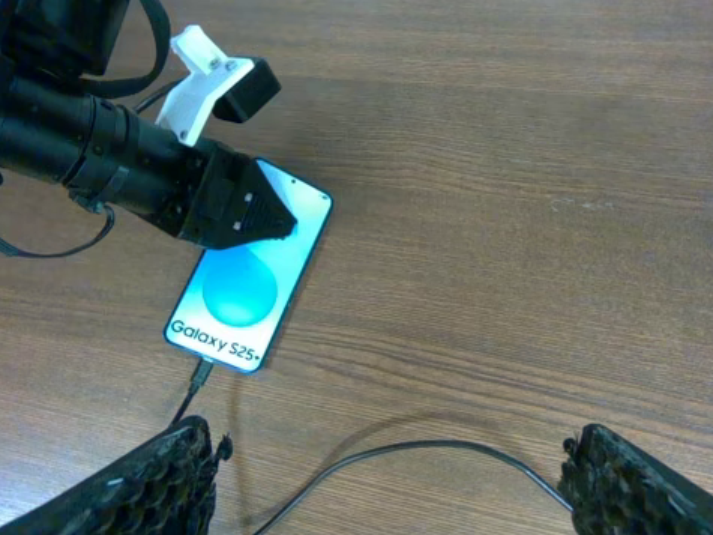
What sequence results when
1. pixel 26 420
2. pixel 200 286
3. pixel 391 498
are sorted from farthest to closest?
pixel 26 420 > pixel 200 286 > pixel 391 498

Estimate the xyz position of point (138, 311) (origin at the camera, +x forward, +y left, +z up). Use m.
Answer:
(0.429, 0.183, -0.037)

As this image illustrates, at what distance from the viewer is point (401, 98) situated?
44.3 cm

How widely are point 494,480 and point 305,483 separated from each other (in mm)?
134

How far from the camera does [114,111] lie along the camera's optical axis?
284 millimetres

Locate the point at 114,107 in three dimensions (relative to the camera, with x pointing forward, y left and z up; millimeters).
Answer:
(286, 136, 90)

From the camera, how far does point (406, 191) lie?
411 mm

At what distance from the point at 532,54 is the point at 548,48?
0.02 metres

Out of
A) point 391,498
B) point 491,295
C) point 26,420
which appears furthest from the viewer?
point 26,420

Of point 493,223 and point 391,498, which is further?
point 493,223

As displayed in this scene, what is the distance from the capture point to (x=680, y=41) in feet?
1.31

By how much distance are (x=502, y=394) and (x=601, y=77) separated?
286 millimetres

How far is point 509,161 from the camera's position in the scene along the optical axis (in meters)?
0.40

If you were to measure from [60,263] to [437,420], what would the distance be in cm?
36.3

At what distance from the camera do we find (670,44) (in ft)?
1.32

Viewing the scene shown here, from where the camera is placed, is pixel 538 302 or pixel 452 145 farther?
pixel 452 145

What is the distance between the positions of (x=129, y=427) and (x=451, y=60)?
0.41 m

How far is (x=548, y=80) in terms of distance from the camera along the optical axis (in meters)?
0.42

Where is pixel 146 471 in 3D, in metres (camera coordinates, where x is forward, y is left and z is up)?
(0.074, 0.031, -0.030)

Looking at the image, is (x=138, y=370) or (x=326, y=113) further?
(x=326, y=113)

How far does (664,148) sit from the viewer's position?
1.226 ft

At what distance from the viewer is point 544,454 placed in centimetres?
32.5

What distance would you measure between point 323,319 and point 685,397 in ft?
0.88
